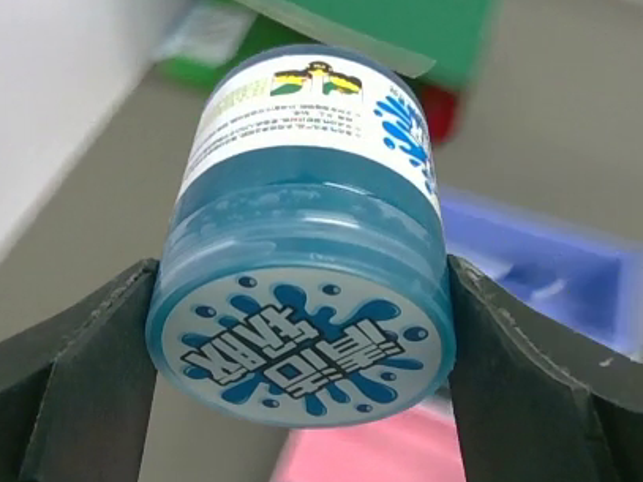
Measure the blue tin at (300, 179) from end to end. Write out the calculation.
True span ≈ 8.7 cm
Endpoints: (300, 46), (300, 425)
Apparent span = 425 - 46 = 379 px
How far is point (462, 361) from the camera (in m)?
0.122
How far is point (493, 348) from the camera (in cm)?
10.2
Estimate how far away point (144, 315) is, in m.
0.124
